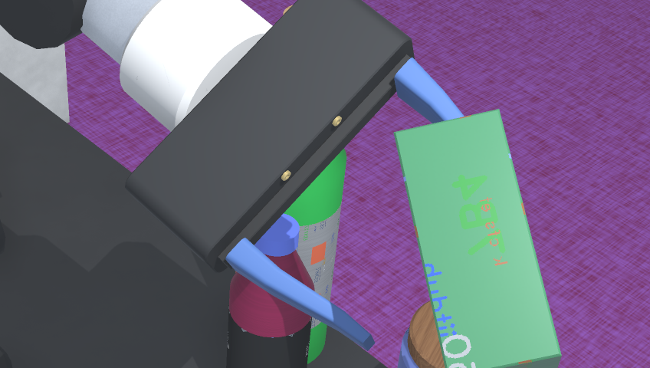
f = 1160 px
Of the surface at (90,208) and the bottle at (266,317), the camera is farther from the surface at (90,208).
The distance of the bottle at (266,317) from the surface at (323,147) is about 0.281 m.
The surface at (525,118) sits 2.648 m from the camera.
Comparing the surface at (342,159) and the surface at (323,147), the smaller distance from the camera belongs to the surface at (323,147).
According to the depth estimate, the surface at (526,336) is 0.409 m from the camera.
